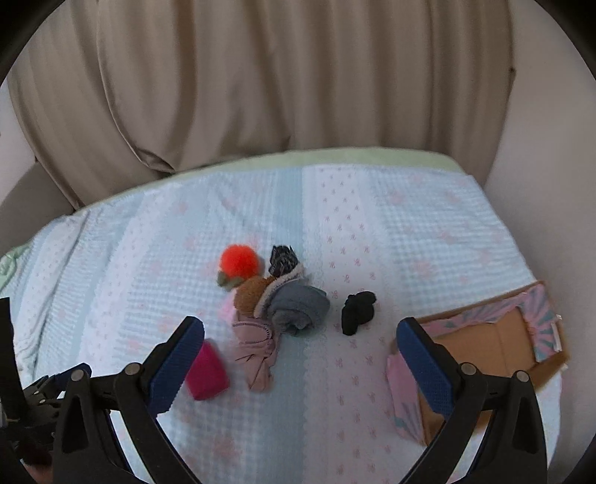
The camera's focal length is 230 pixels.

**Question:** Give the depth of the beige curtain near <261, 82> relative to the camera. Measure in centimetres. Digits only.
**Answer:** 53.4

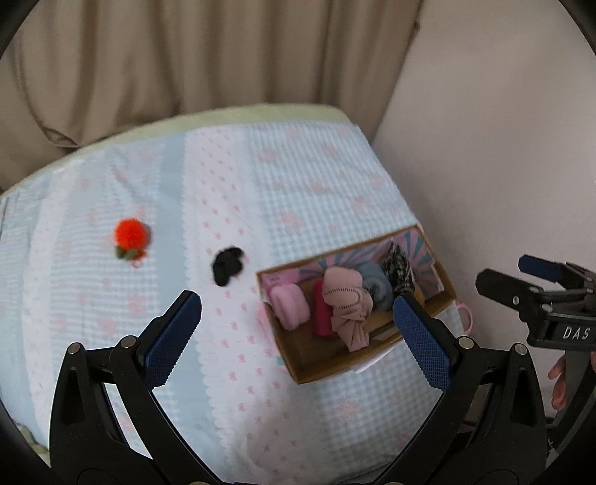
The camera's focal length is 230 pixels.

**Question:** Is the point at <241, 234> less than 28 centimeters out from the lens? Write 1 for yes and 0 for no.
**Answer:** 0

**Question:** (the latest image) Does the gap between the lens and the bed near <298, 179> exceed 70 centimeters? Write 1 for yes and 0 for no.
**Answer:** 0

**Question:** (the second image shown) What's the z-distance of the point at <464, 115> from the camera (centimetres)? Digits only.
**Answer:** 41.5

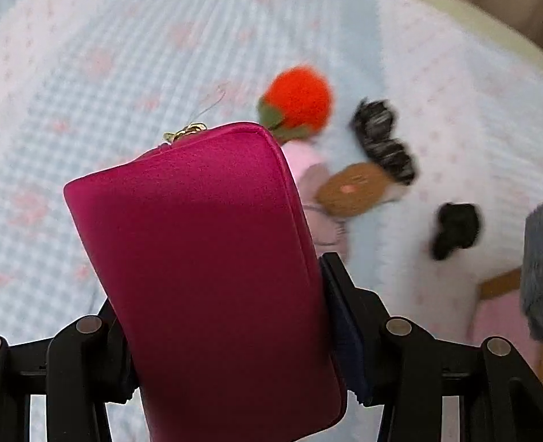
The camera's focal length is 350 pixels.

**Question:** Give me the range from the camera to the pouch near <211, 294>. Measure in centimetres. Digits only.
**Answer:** 8.7

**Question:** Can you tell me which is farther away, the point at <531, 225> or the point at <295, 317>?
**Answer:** point at <531, 225>

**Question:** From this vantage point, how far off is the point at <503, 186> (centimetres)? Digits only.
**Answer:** 38.9

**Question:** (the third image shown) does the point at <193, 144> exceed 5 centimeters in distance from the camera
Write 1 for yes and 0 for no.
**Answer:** 1

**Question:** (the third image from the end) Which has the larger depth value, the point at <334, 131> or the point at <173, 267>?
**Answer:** point at <334, 131>

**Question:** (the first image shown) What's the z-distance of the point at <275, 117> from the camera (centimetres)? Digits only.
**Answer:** 64.5

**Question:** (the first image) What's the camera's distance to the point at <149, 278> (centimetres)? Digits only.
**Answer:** 44.2

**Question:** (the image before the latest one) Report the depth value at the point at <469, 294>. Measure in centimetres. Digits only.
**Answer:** 49.6

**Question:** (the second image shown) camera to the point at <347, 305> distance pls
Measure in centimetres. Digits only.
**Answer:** 32.6

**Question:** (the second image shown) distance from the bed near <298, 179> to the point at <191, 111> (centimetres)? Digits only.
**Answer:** 49.7

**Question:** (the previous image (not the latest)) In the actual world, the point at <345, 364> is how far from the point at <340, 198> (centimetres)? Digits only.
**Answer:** 35.5

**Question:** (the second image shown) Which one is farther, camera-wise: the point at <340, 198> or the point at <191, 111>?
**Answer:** point at <191, 111>

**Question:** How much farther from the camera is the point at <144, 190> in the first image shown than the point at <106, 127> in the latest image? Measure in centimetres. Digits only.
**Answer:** 37.5

